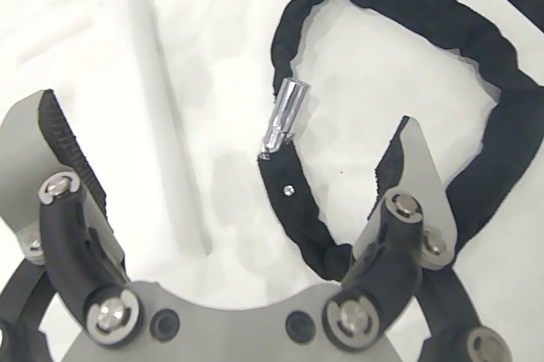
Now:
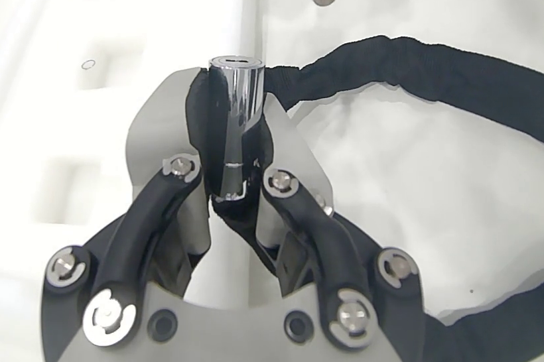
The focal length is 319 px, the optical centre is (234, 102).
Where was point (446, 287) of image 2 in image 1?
[325, 177]
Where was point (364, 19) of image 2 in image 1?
[233, 11]
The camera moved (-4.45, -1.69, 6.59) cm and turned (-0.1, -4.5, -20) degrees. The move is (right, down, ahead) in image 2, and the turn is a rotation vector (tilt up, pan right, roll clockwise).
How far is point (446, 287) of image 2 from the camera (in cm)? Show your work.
Match in image 1: (325, 177)
Lens distortion: too large to triangulate
Depth by eye ≈ 14.7 cm
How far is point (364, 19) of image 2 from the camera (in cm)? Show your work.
Match in image 1: (233, 11)
Lens distortion: small
Without the rotation = (233, 11) rotated by (0.1, 4.5, 20) degrees = (289, 19)
Disparity in x = 289 - 364 = -75 px
Pixels from centre = 289 - 234 = 55 px
Depth = (focal length * move right - pixels from centre * move ahead) / disparity = (319 * (-4.45) - 55 * 6.59) / (-75) = (-1419.55 - 362.45) / (-75) = -1782 / (-75) = 23.8 cm
